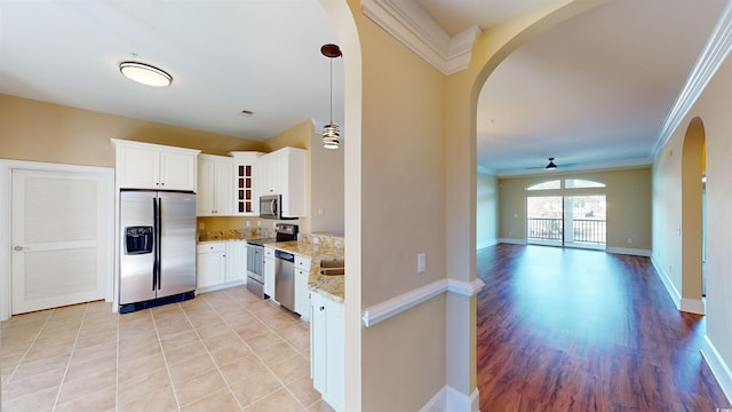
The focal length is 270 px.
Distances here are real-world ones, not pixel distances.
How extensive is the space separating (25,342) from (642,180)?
12885mm

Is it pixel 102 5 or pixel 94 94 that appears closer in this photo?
pixel 102 5

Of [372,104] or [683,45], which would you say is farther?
[683,45]

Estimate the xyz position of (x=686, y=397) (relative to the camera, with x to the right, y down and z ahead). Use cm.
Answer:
(260, 155, 222)

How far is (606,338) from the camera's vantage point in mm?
3105

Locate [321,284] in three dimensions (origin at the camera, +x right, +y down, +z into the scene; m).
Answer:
(-0.34, 0.61, 2.13)

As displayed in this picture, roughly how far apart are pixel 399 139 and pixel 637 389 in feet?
9.52

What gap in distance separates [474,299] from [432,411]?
86 cm

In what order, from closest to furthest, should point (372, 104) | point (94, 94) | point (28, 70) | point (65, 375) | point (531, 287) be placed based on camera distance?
point (372, 104)
point (65, 375)
point (28, 70)
point (94, 94)
point (531, 287)

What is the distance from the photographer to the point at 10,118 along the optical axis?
3.54 m

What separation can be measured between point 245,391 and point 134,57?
3270mm

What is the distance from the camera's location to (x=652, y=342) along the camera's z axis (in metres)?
3.01

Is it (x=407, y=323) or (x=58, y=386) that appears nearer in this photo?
(x=407, y=323)

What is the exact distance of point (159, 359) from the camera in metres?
2.69

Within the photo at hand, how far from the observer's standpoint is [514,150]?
21.3ft

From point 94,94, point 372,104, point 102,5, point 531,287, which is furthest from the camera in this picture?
point 531,287

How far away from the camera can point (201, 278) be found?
4.56 metres

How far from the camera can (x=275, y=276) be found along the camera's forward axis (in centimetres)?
399

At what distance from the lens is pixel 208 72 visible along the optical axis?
2965mm

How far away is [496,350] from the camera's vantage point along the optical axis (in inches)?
113

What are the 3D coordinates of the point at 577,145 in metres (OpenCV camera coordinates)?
(4.65, -1.32, 6.04)

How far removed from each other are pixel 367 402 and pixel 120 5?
324 centimetres

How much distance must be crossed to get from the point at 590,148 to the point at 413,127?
661cm
